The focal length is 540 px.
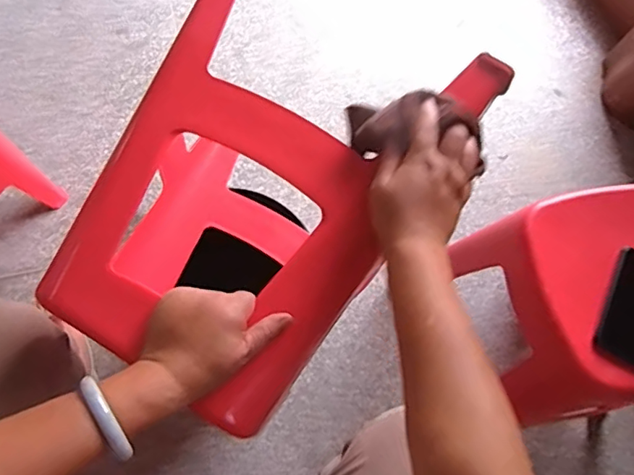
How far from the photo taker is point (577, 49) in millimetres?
1554

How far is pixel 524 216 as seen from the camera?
83.7 centimetres

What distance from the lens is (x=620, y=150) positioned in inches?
58.17

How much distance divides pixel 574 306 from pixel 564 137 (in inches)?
31.35

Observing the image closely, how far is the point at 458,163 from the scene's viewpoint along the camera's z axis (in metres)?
0.534

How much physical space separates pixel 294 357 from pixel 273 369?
0.081 ft

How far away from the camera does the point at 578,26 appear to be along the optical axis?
1.586 metres

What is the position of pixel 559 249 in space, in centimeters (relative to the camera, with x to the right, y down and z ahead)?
(33.3, 1.4, 79.7)

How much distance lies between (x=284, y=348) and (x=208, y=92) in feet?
0.904

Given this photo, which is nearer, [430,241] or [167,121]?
[430,241]

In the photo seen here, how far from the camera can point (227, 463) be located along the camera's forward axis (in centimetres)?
105.7

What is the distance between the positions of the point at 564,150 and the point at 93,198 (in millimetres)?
1231

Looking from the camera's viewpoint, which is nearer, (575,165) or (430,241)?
(430,241)

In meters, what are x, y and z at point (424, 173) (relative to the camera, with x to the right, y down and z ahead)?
(0.097, -0.060, 0.510)

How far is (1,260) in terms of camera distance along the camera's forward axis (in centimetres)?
114.1

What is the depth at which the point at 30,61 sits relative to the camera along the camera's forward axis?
1.318 meters

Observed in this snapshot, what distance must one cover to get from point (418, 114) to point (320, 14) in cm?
109.3

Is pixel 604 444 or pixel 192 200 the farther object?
pixel 604 444

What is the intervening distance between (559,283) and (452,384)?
0.450 metres

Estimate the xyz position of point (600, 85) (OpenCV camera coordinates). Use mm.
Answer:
(750, -411, 1519)

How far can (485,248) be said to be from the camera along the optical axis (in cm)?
89.4

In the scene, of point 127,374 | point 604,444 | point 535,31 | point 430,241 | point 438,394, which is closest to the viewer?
point 438,394

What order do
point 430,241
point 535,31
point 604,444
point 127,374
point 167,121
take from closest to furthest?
point 127,374 → point 430,241 → point 167,121 → point 604,444 → point 535,31
